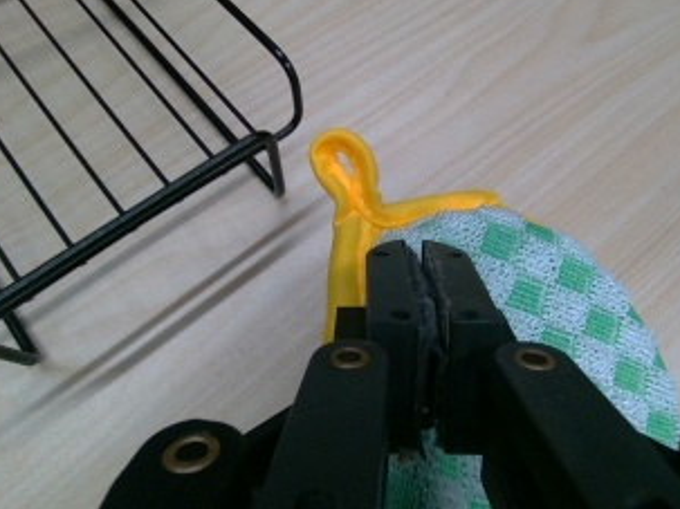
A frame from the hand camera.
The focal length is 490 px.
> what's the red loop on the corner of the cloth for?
the loop is yellow, probably for hanging
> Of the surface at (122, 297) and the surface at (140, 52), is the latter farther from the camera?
Yes
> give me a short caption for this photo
gripper above a checkered cloth beside a wire rack
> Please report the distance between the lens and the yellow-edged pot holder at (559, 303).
Around 128 millimetres
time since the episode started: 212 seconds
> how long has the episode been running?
212 seconds
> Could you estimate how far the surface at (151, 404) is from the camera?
Around 172 millimetres
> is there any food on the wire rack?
no, the part of the rack in view is empty.
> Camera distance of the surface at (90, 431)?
Around 169 millimetres
